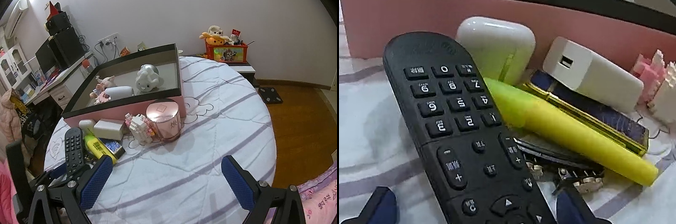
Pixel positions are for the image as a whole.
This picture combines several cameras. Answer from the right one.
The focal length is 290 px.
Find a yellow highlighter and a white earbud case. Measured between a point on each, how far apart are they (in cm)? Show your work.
Yellow highlighter: pixel (574, 132), depth ≈ 12.8 cm
White earbud case: pixel (496, 45), depth ≈ 14.4 cm
Difference in the image plane ≈ 5.6 cm
Depth difference = 14.4 - 12.8 = 1.6 cm
Total distance = √(difference in the image plane² + depth difference²) = √(5.6² + 1.6²) = 5.8 cm
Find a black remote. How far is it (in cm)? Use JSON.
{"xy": [480, 184], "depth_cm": 10.2}
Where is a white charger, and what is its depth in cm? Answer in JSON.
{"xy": [593, 74], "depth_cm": 13.6}
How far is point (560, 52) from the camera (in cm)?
15.6
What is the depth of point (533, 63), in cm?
17.5
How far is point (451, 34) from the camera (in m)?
0.161
